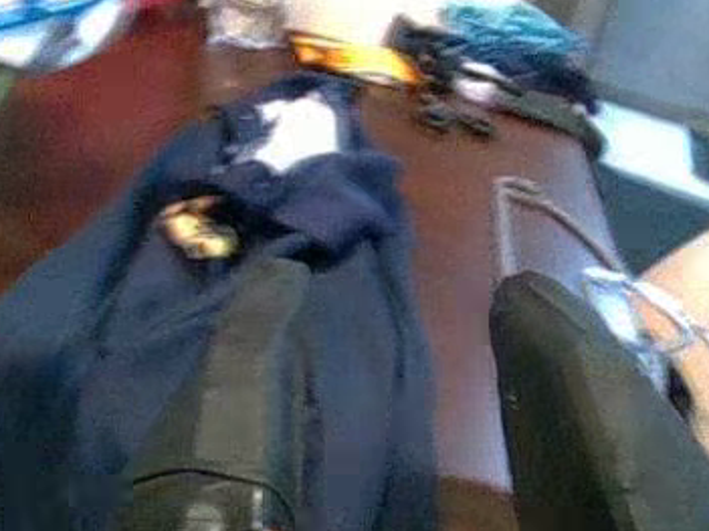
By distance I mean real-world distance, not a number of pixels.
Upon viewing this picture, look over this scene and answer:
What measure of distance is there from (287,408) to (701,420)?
1.824 ft

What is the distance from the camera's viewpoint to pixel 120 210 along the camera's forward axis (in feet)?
1.454

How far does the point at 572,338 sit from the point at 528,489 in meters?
0.016

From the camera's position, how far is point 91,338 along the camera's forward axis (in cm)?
35.8

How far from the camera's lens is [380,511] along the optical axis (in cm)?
34.2

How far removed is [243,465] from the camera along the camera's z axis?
7.0 cm

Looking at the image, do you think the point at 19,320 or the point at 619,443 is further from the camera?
the point at 19,320

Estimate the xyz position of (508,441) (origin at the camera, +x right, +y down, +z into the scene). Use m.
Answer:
(0.017, 0.019, 0.093)

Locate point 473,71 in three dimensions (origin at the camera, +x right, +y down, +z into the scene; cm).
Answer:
(13.3, -21.8, 90.8)

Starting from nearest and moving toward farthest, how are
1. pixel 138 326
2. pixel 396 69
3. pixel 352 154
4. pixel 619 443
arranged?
pixel 619 443 < pixel 138 326 < pixel 352 154 < pixel 396 69

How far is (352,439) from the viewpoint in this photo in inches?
13.18

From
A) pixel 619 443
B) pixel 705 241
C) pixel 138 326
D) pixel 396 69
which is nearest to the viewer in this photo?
pixel 619 443

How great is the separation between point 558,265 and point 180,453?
518 mm

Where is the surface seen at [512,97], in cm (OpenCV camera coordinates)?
(17.1, -18.4, 88.8)

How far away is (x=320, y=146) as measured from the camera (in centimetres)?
52.5

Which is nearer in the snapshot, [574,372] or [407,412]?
[574,372]

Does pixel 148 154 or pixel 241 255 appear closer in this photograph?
pixel 241 255

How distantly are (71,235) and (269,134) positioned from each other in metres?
0.164

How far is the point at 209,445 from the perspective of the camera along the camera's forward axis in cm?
7.1

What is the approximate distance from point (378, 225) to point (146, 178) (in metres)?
0.141

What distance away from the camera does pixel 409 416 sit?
359 millimetres

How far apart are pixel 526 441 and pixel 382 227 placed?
39.2 centimetres

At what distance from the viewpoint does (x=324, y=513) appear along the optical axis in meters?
0.324
